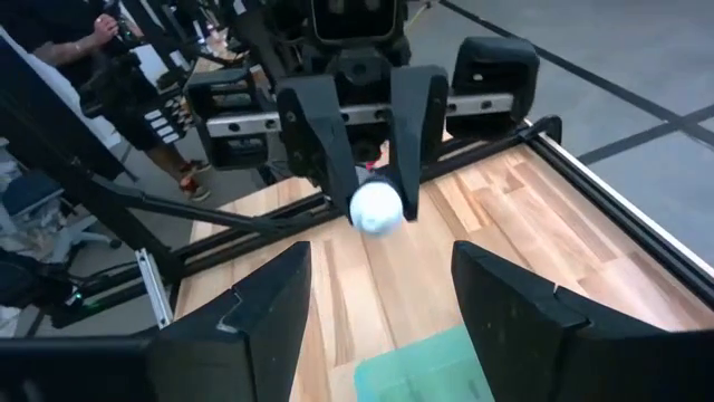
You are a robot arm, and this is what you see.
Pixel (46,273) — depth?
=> 0.708 metres.
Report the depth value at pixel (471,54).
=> 0.191 metres.
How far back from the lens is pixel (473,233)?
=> 0.578 metres.
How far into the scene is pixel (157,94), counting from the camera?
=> 1.645 metres.
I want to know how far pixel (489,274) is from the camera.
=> 0.085 metres.
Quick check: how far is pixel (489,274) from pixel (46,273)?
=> 0.902 metres.
